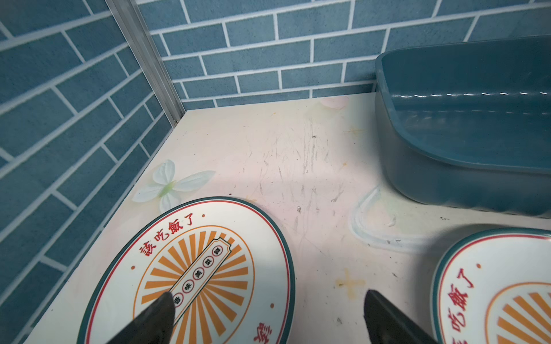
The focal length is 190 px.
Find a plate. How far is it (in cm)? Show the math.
Pixel: (211, 253)
Opposite edges: (106, 270), (293, 270)
Size in the image = 293 - 106 = 187 px
Actual size ≈ 18.5 cm
Depth = focal length · actual size / size in the image = 190 · 18.5 / 187 = 18.8 cm
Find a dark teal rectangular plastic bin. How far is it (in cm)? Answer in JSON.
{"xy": [463, 98], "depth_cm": 29.0}
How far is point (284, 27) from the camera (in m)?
0.337
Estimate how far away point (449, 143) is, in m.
0.246
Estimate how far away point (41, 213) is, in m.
0.248
